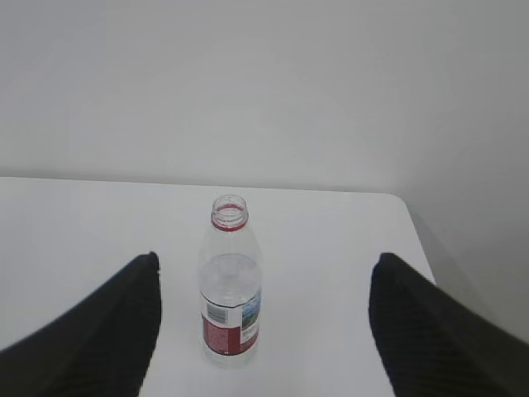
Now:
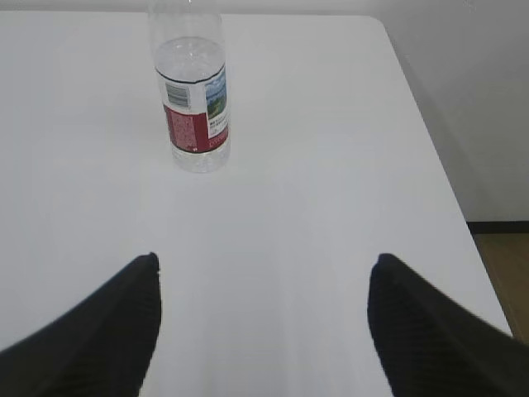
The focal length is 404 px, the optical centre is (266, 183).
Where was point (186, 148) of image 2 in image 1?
[218, 351]
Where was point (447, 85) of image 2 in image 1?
[468, 252]
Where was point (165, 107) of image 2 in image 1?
[204, 317]
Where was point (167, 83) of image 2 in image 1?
[208, 304]
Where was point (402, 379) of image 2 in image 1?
on the gripper
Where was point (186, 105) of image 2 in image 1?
[223, 321]
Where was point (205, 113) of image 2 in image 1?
[239, 327]
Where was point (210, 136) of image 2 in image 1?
[241, 343]
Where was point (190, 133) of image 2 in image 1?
[223, 341]
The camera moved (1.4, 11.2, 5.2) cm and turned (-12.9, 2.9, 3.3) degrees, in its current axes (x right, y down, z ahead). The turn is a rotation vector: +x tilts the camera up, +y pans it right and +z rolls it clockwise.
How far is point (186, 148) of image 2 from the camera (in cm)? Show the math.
In image 1: (218, 351)
Lens distortion: small
Corrected for the turn = (218, 351) rotated by (12.9, -2.9, -3.3) degrees = (208, 256)
Parallax in y = 256 - 148 = 108 px
Pixels from centre = 256 - 183 = 73 px
Depth = (focal length × move down - pixels from centre × move ahead) / parallax = (404 × 11.2 - 73 × 5.2) / 108 = (4524.8 - 379.6) / 108 = 4145.2 / 108 = 38.4 cm
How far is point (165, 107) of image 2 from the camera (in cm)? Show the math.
In image 1: (204, 317)
Lens distortion: small
Corrected for the turn = (204, 317) rotated by (12.9, -2.9, -3.3) degrees = (191, 226)
Parallax in y = 226 - 107 = 119 px
Pixels from centre = 226 - 183 = 43 px
Depth = (focal length × move down - pixels from centre × move ahead) / parallax = (404 × 11.2 - 43 × 5.2) / 119 = (4524.8 - 223.6) / 119 = 4301.2 / 119 = 36.1 cm
